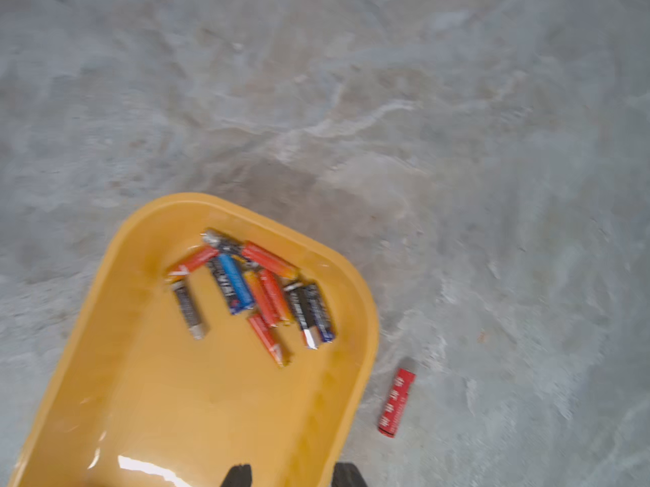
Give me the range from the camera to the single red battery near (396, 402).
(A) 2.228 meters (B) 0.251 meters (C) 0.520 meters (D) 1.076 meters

B

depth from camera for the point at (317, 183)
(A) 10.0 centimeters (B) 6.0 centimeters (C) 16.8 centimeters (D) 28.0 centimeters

D

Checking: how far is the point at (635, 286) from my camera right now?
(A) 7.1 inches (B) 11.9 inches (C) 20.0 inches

B

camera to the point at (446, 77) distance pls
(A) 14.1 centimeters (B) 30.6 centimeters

B

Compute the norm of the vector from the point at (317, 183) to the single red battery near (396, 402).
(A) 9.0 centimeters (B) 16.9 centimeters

B

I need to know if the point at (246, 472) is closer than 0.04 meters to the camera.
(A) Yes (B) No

B

